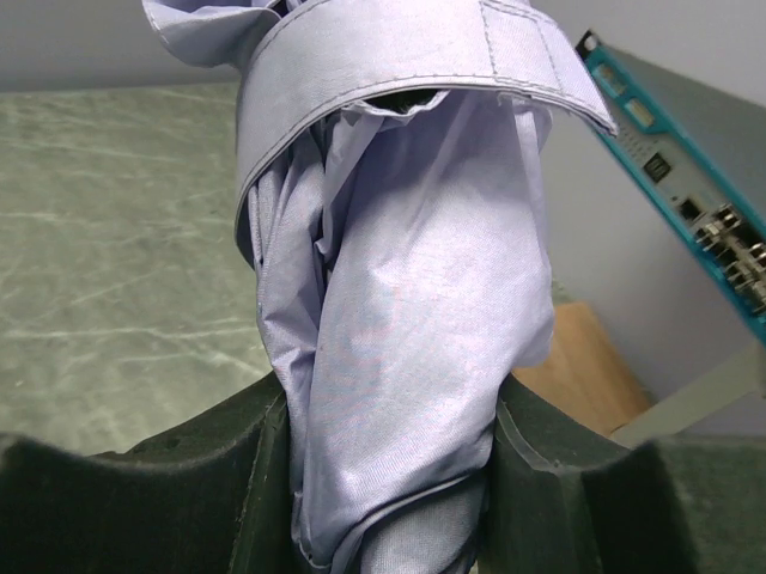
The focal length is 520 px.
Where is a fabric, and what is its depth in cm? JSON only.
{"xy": [396, 221], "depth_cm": 9.7}
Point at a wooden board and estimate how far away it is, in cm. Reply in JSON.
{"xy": [583, 382], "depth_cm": 59.6}
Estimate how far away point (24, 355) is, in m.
0.419
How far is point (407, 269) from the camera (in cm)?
9.3
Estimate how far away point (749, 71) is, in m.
0.506
